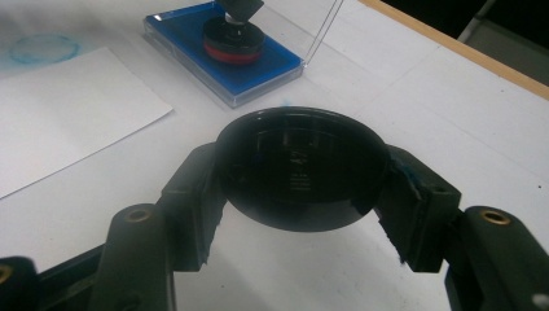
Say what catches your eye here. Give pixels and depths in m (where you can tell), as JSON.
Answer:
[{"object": "stamp", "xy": [233, 40], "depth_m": 0.234}, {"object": "black round cap", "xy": [302, 166]}]

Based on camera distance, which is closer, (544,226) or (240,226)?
(240,226)

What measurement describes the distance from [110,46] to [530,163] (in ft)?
1.30

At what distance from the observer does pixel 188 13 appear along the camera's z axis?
0.28 m

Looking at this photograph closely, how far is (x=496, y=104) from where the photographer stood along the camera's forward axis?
306 millimetres

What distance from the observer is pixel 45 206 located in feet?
0.51

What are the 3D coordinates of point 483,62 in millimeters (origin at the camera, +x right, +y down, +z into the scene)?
(302, -133, 402)

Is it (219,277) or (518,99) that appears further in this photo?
(518,99)

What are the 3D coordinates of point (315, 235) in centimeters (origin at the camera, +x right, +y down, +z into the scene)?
(2.5, 4.9, 17.3)

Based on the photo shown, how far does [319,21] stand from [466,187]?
0.846 ft

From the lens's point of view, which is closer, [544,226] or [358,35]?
[544,226]

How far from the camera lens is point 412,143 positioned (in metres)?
0.24

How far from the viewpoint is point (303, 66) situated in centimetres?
27.0

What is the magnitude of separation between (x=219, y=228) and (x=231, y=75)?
0.423 ft

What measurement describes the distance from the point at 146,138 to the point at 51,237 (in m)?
0.08

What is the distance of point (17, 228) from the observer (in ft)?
0.48

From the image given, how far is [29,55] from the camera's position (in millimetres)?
230

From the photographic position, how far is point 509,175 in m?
0.24
